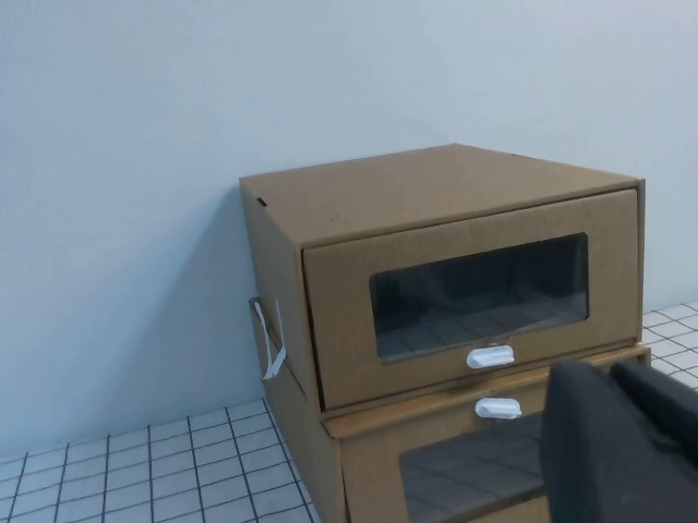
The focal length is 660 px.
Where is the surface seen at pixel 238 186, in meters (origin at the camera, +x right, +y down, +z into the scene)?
(-0.127, -0.091, 0.745)

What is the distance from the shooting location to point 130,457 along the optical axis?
0.73 metres

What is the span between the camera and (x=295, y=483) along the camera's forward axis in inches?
25.55

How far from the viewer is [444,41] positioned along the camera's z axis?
0.77 meters

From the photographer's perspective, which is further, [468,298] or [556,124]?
[556,124]

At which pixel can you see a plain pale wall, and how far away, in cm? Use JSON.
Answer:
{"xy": [163, 163], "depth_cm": 72.1}

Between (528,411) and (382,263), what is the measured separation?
0.559ft

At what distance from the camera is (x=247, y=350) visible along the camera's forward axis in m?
0.80

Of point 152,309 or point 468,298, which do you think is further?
point 152,309

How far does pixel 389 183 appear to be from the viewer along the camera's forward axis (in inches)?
24.53

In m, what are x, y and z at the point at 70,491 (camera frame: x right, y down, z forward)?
(-0.288, 0.230, 0.685)

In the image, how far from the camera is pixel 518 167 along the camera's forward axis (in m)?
0.62

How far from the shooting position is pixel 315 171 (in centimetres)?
73.1

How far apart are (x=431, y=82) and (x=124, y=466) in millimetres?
549

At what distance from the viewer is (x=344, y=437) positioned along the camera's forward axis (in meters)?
0.48

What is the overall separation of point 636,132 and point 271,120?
47.7 centimetres

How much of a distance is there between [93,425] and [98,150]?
1.049ft
